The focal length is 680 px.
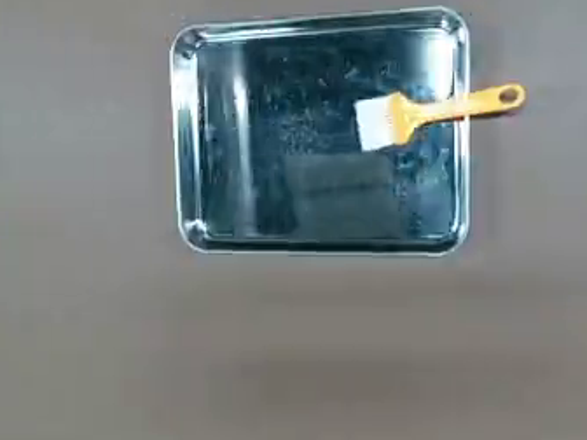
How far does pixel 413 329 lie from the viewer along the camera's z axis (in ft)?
1.943

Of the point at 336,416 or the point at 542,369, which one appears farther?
the point at 336,416

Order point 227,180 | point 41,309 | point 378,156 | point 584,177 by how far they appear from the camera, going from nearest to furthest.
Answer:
point 584,177
point 378,156
point 227,180
point 41,309

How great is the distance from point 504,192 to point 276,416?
297 millimetres

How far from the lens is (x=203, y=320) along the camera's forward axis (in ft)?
2.160

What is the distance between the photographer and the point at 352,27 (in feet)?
1.913

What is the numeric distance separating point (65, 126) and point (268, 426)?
13.98 inches

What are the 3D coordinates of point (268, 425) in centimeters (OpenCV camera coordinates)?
(-2.3, 19.7, 64.5)

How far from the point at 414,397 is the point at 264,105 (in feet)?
0.969

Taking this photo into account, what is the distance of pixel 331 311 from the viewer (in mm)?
616

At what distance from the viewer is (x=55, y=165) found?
2.286 feet

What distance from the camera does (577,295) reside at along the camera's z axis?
0.545 meters

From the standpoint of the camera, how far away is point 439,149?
570 mm

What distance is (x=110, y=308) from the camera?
2.265 ft

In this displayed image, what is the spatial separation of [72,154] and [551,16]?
46.3 centimetres

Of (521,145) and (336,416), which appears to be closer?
(521,145)

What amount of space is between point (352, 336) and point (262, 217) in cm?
13.6

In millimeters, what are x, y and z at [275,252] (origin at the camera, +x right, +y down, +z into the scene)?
(-16, 30, 623)

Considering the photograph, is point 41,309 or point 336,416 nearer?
point 336,416

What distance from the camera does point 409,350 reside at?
0.595 m

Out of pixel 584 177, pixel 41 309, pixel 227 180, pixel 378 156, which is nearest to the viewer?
pixel 584 177

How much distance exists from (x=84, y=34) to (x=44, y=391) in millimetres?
369

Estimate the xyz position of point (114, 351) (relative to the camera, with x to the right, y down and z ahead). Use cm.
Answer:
(-17.9, 13.4, 69.4)
